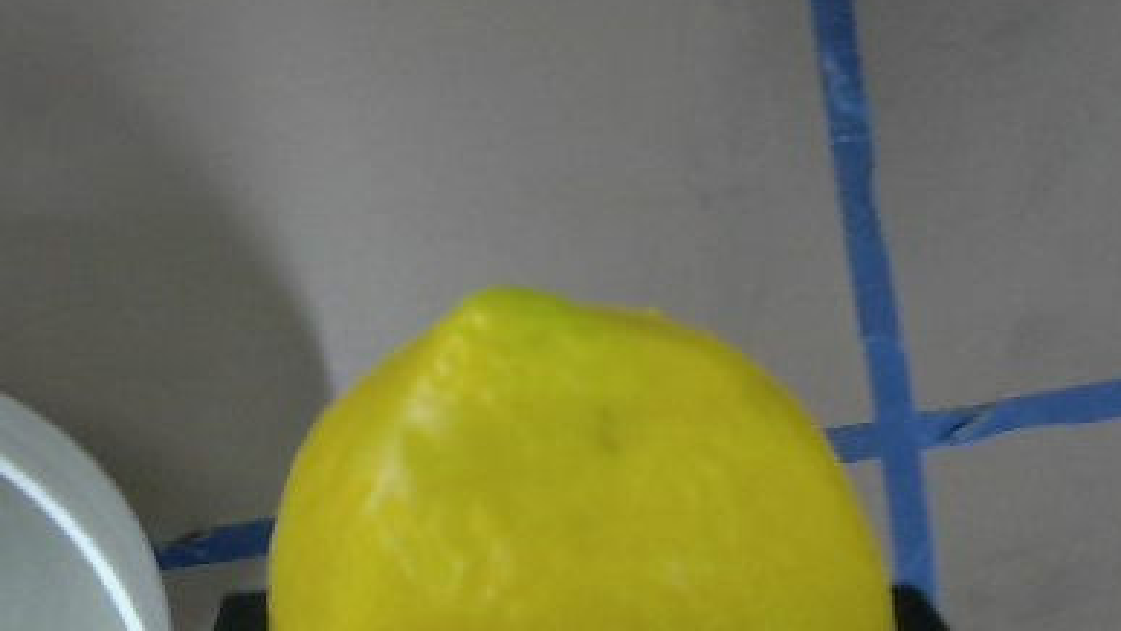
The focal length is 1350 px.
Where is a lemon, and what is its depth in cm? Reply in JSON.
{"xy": [583, 615], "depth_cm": 12.8}
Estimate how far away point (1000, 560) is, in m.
0.34
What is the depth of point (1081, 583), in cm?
34.2
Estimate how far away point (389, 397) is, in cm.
14.7
